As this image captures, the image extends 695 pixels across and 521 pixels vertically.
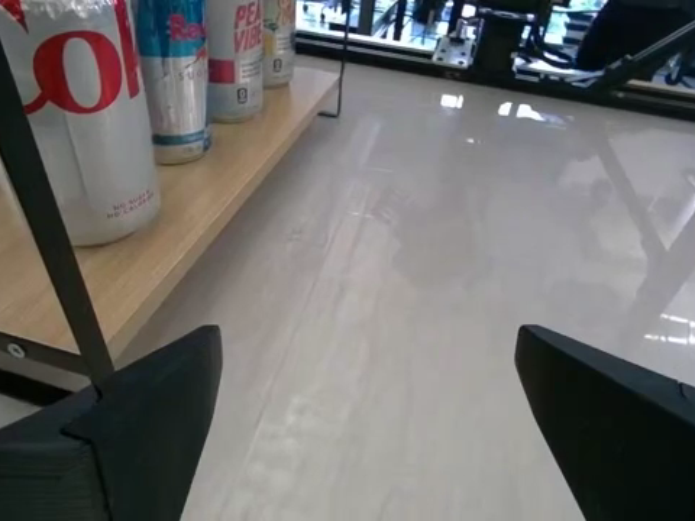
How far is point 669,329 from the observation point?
0.986ft

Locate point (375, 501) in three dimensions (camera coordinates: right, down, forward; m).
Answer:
(0.012, 0.103, 0.199)

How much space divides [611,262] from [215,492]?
0.312 metres

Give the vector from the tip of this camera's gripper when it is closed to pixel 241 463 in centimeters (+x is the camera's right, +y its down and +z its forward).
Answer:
(-5.3, 7.0, 9.5)

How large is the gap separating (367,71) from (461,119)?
198 millimetres

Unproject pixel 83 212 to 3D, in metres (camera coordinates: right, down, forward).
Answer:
(-0.124, -0.023, 0.213)

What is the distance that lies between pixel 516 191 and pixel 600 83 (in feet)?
1.219

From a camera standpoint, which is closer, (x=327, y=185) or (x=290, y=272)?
(x=290, y=272)

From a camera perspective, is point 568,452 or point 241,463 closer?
point 568,452

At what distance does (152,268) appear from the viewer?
22.1cm

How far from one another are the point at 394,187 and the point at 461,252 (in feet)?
0.329

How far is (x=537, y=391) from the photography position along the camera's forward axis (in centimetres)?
10.0

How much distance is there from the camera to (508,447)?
0.742ft

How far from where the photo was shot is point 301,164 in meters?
0.435

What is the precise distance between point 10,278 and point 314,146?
31.4 centimetres

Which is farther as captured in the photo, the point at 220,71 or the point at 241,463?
the point at 220,71

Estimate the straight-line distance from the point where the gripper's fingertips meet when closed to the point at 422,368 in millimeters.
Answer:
161

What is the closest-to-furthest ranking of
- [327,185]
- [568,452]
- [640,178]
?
[568,452] < [327,185] < [640,178]

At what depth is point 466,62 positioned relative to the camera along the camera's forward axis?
686 millimetres

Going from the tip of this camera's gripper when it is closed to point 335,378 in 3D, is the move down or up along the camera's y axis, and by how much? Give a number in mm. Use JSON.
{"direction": "down", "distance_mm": 42}

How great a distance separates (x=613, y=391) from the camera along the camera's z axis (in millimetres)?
77

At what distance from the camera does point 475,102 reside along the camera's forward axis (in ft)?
2.125

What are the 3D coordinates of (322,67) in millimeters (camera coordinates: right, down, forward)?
(-37, -276, 671)

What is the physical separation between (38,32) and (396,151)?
350 millimetres

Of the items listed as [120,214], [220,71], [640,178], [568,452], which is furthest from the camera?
[640,178]

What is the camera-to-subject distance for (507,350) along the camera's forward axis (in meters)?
0.276

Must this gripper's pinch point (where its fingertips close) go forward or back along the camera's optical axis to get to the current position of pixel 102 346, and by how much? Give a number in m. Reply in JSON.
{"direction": "forward", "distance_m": 0.050}
